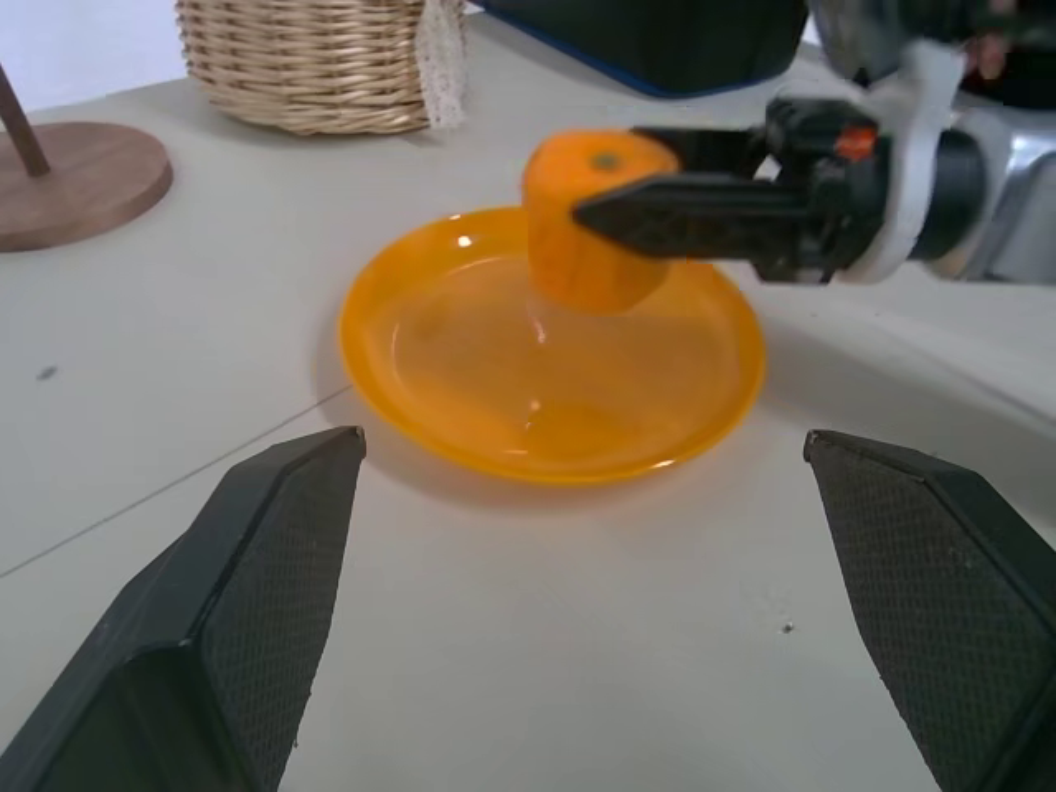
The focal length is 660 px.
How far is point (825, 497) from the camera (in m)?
0.097
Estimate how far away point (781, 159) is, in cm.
21.5
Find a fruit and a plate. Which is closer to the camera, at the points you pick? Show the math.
Fruit: at (573, 264), depth ≈ 23.9 cm
Plate: at (413, 339), depth ≈ 29.7 cm
Comparison: 23.9 < 29.7
Closer: fruit
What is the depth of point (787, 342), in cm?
32.1
